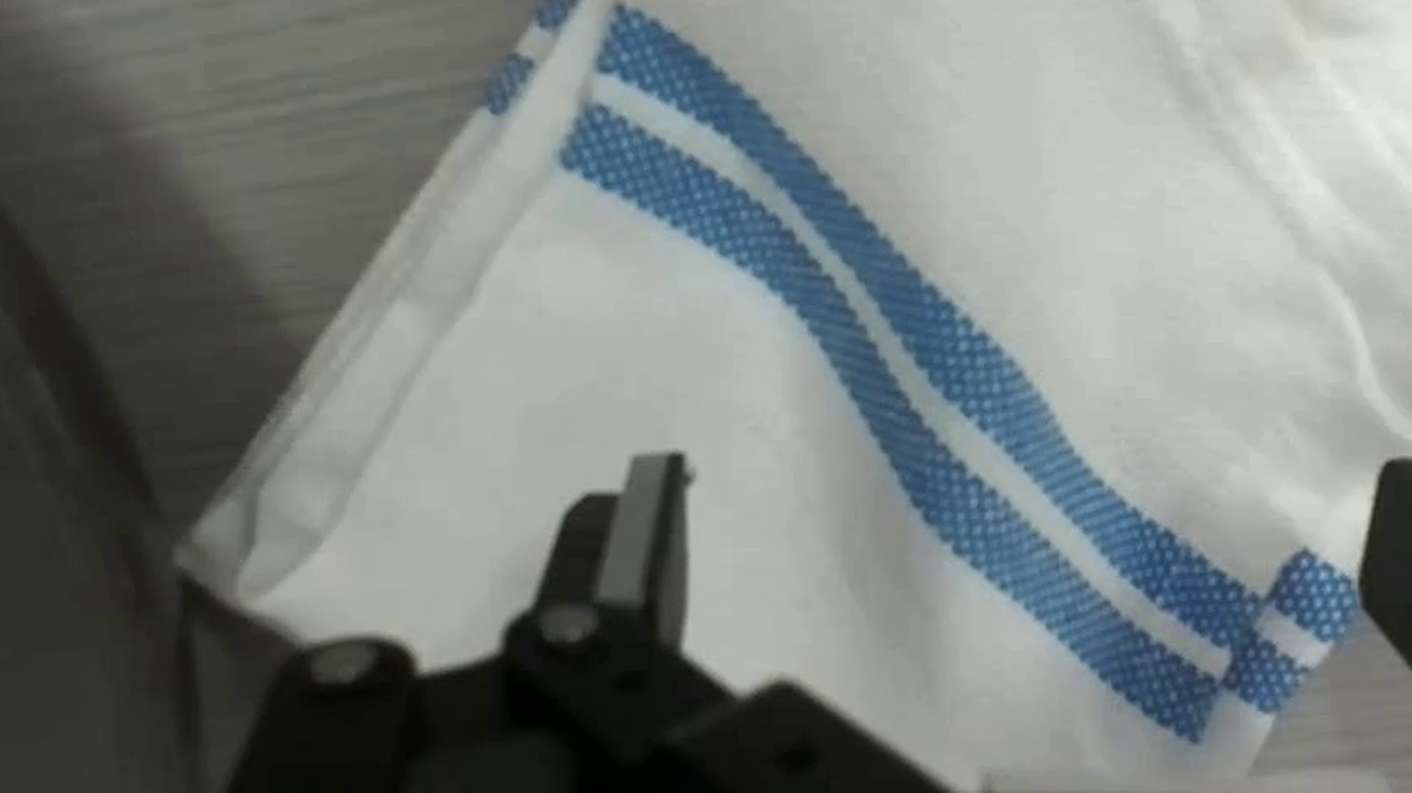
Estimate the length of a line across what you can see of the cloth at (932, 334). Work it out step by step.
True size ≈ 14.8 cm
Opposite edges: (510, 60), (1355, 609)
Size in pixels = √((1355 - 510)² + (609 - 60)²) = 1008 px
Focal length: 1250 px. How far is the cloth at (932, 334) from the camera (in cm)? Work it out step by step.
Distance from the camera = focal length · true size / size in pixels = 1250 · 14.8 / 1008 = 18.4 cm
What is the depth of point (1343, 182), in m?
0.172
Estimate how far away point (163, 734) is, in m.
0.166
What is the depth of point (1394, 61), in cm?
17.1
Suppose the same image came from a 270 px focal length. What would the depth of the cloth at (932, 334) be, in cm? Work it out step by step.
Distance from the camera = focal length · true size / size in pixels = 270 · 14.8 / 1008 = 4.0 cm
